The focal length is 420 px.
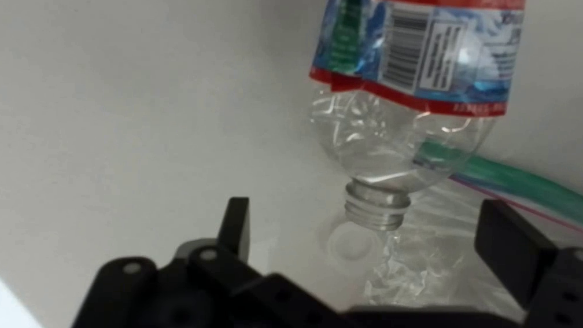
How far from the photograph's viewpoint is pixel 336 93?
0.534 ft

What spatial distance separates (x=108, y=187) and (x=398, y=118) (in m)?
0.149

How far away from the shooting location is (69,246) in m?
0.227

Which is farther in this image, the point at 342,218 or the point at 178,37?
the point at 342,218

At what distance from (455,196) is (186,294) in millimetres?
148

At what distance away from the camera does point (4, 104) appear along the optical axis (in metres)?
0.200

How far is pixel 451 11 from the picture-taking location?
131 millimetres

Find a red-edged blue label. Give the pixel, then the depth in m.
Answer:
[441, 55], 0.135 m

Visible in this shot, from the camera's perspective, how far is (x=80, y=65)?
194mm

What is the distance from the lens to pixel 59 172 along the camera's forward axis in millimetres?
212

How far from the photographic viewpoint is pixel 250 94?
20.0 centimetres

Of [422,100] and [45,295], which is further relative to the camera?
[45,295]

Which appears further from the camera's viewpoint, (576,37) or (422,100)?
(576,37)

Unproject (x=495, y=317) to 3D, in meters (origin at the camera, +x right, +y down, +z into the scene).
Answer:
(0.046, 0.035, 0.096)

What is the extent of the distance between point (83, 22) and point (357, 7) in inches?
4.88

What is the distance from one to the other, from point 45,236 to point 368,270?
17.5 cm

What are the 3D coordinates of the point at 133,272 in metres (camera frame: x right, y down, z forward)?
(-0.039, 0.027, 0.104)

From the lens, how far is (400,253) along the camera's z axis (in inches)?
8.93

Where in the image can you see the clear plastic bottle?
[412, 75]
